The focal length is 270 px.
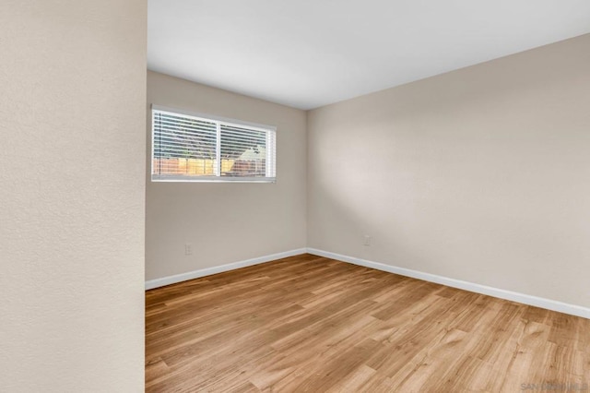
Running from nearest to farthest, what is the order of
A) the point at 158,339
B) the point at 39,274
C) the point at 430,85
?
the point at 39,274
the point at 158,339
the point at 430,85

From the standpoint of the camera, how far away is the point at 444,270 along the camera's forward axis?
10.6 ft

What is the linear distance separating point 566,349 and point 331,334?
1.65 metres

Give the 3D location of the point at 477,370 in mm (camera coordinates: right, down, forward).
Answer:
(1145, 1088, 1716)

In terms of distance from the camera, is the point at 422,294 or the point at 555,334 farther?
the point at 422,294

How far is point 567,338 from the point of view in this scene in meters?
2.08

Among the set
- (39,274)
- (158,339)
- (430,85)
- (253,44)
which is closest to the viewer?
(39,274)

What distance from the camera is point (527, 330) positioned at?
219cm

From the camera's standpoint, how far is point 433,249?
3326mm

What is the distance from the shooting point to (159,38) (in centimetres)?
242

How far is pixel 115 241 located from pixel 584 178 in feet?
11.6

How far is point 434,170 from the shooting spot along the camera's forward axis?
3.32 meters

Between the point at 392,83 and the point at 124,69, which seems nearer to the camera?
the point at 124,69

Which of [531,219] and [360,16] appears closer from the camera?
[360,16]

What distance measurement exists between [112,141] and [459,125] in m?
3.35

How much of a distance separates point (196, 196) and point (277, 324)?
6.39 ft

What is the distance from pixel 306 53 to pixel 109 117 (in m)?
2.16

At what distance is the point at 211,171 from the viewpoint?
3.64 m

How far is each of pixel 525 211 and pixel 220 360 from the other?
3.04 metres

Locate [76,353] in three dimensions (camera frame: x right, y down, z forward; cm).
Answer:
(-80, 58, 101)

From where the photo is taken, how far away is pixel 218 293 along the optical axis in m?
2.96

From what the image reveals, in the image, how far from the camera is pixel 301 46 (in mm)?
2576

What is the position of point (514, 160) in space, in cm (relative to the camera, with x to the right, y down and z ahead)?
(221, -36, 275)
